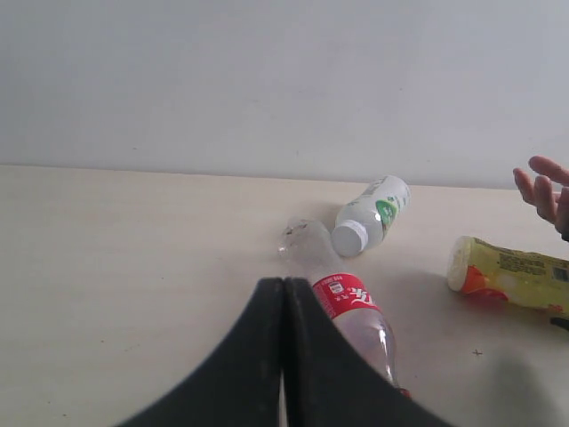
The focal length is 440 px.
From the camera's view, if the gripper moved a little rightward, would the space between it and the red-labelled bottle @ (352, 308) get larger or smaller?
smaller
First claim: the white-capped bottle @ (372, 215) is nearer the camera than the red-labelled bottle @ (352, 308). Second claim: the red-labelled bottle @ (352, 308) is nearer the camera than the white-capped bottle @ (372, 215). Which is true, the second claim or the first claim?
the second claim
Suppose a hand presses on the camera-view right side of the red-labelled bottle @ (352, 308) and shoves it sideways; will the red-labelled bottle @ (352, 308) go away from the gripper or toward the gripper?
toward the gripper
